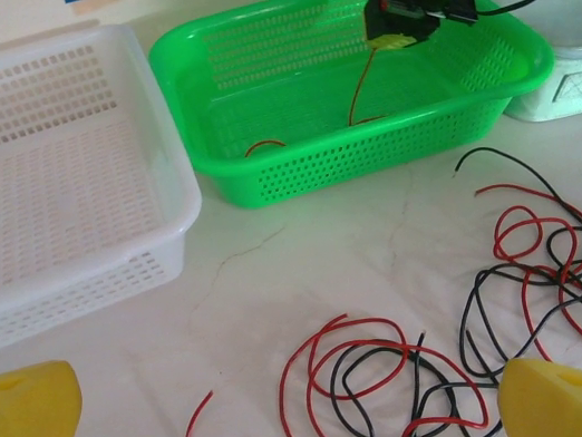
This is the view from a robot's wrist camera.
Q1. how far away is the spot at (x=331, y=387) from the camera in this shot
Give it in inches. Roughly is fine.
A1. 13 inches

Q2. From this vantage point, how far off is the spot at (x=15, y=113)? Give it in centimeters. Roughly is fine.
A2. 51 centimeters

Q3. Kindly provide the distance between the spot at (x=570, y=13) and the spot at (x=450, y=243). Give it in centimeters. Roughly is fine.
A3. 29 centimeters

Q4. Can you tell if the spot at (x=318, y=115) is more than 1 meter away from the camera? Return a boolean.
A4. False

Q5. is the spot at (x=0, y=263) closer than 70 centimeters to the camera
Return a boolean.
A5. True

